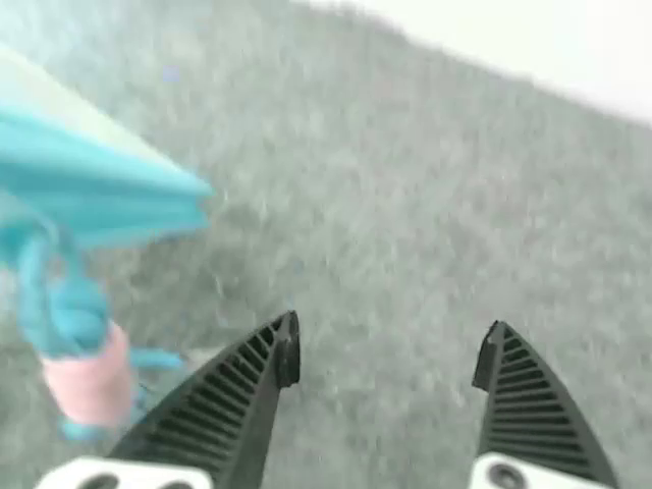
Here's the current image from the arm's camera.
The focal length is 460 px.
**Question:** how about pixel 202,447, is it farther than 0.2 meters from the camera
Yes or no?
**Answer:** No

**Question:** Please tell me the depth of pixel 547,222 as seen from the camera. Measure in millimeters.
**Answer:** Its depth is about 285 millimeters.

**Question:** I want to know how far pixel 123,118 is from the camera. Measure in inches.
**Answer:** About 11.7 inches from the camera.

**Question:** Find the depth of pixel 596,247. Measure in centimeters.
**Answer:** I'd say 27.9 centimeters.

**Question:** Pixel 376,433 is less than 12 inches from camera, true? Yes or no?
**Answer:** Yes

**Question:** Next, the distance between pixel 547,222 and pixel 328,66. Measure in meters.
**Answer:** Around 0.191 meters.

